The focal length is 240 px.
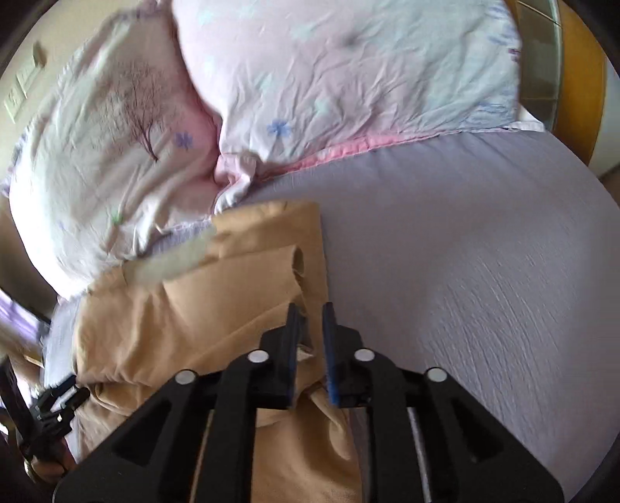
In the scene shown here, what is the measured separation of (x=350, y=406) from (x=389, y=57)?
255 mm

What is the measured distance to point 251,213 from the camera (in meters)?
0.232

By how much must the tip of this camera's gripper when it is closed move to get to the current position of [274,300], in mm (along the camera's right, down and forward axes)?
(-23, -5, 26)

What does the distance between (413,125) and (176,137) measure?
0.922 ft

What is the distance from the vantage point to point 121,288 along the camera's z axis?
0.259 m

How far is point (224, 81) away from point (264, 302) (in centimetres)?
21.0

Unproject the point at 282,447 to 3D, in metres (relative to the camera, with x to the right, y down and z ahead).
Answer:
(-0.016, 0.126, 0.116)

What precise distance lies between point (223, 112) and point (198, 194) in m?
0.108

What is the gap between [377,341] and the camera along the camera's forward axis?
150 mm

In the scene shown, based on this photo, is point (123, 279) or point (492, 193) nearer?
point (492, 193)

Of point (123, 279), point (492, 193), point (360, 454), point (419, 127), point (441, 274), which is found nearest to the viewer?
point (360, 454)

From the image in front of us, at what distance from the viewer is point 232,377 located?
6.6cm

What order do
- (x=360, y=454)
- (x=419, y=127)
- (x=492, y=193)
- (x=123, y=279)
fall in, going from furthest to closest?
(x=123, y=279) → (x=419, y=127) → (x=492, y=193) → (x=360, y=454)

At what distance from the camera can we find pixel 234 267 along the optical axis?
0.175 m

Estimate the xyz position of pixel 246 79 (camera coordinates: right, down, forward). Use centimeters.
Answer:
(-5.7, -16.3, 17.5)

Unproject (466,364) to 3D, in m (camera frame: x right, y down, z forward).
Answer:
(0.104, 0.074, 0.119)

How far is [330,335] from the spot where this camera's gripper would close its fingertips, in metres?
0.040

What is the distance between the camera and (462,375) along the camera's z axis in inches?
4.55

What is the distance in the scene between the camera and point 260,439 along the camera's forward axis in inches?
4.81

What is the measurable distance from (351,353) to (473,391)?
0.354 feet

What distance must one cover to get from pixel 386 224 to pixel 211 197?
0.689 ft

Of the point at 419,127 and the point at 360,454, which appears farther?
the point at 419,127

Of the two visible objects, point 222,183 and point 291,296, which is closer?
point 291,296

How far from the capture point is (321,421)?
0.403ft

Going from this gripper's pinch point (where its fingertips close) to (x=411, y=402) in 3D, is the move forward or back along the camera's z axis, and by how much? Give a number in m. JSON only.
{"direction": "back", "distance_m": 0.066}

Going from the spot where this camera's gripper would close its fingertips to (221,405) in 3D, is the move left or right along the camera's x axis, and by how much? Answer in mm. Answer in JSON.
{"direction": "left", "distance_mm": 25}

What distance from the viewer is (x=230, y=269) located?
0.576ft
